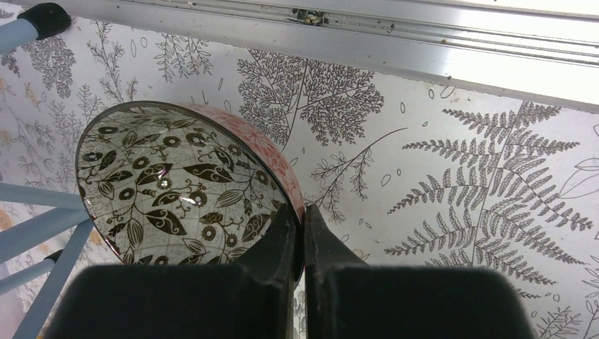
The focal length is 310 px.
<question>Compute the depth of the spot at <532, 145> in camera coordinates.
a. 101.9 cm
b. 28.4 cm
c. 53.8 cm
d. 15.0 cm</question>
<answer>d</answer>
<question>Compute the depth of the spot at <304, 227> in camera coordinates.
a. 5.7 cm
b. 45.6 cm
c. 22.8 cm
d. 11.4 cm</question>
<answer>d</answer>
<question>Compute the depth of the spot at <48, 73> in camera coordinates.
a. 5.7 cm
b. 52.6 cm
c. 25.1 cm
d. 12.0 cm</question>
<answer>c</answer>
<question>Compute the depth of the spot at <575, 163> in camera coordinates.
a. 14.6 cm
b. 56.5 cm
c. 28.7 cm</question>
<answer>a</answer>
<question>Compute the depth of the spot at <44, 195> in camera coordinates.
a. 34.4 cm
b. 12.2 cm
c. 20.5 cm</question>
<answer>c</answer>
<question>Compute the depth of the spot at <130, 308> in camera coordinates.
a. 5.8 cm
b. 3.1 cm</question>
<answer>b</answer>
